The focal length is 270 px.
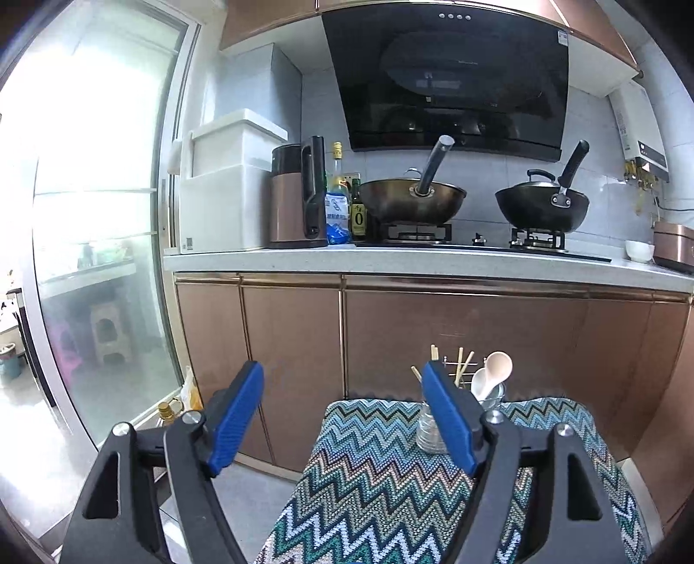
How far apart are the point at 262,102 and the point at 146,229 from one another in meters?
0.62

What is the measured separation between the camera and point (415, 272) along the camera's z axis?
492 millimetres

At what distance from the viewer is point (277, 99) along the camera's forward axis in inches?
31.25

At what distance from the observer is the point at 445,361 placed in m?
0.52

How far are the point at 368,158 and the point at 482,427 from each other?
3.632ft

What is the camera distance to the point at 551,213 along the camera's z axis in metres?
0.53

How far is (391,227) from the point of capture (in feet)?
3.02

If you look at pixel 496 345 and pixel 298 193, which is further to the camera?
pixel 298 193

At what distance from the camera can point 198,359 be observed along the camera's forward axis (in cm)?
72.8

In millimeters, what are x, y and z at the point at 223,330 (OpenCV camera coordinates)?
(-325, 104, 665)

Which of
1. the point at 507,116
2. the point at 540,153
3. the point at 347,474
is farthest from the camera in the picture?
the point at 540,153

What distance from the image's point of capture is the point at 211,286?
0.64 meters

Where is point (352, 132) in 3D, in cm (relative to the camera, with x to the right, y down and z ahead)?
(3.4, -62.1, 90.5)

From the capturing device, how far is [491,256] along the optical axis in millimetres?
445

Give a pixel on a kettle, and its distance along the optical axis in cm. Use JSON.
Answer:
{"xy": [299, 195], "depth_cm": 57.8}

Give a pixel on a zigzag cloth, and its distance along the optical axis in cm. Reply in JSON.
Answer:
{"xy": [373, 482], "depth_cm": 34.8}

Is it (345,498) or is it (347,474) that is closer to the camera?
(345,498)

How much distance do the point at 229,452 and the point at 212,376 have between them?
776 mm

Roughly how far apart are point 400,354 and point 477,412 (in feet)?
1.58

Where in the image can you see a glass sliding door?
(99,217)

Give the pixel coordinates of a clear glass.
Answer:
(427, 432)
